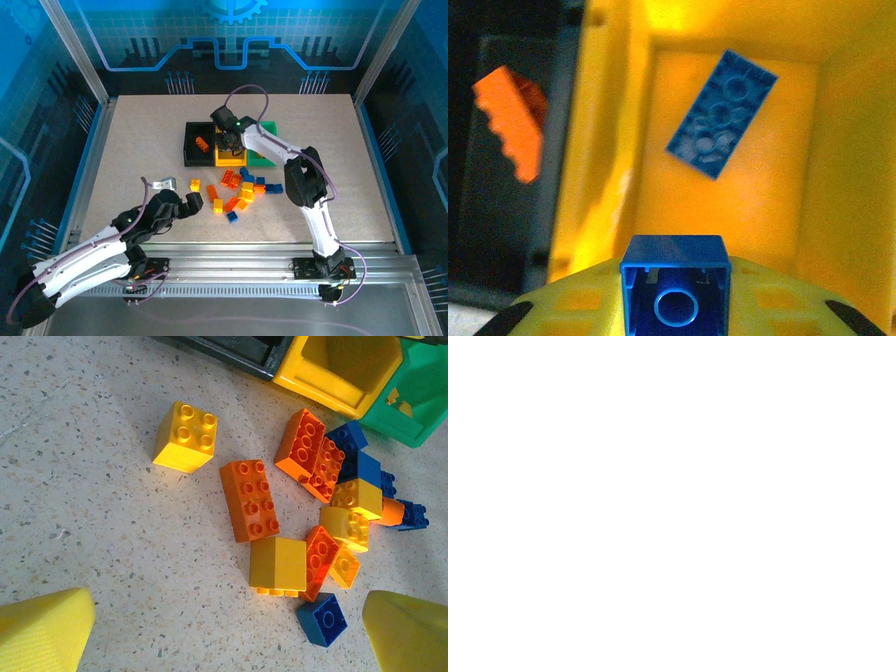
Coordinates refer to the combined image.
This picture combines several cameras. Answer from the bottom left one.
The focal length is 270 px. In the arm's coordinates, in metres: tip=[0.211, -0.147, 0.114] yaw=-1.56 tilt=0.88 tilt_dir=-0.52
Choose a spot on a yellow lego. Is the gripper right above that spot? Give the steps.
Yellow lego: at (278, 564)
Spot straight below the gripper: (145, 589)
Offset right in the image ≈ 0.086 m
Offset up in the image ≈ 0.017 m
Image right, in the arm's axes = (cos(yaw), sin(yaw)) = (cos(-1.56), sin(-1.56)) = (0.011, -1.000)
Image up, in the arm's axes = (-sin(yaw), cos(yaw)) = (1.000, 0.011)
Move = offset right × image right + offset up × image up = 0.086 × (0.011, -1.000) + 0.017 × (1.000, 0.011) = (0.018, -0.086) m
Target = tip + move = (0.211, -0.147) + (0.018, -0.086) = (0.229, -0.233) m
Distance to move = √(0.018² + (-0.086)²) = 0.088 m
Lined up (within 0.02 m)? 0.088 ≥ 0.02, so no
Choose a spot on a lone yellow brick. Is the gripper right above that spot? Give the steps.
Lone yellow brick: at (185, 436)
Spot straight below the gripper: (145, 589)
Offset right in the image ≈ 0.006 m
Offset up in the image ≈ 0.095 m
Image right, in the arm's axes = (cos(yaw), sin(yaw)) = (cos(-1.56), sin(-1.56)) = (0.011, -1.000)
Image up, in the arm's axes = (-sin(yaw), cos(yaw)) = (1.000, 0.011)
Move = offset right × image right + offset up × image up = 0.006 × (0.011, -1.000) + 0.095 × (1.000, 0.011) = (0.095, -0.005) m
Target = tip + move = (0.211, -0.147) + (0.095, -0.005) = (0.306, -0.152) m
Distance to move = √(0.095² + (-0.005)²) = 0.095 m
Lined up (within 0.02 m)? 0.095 ≥ 0.02, so no
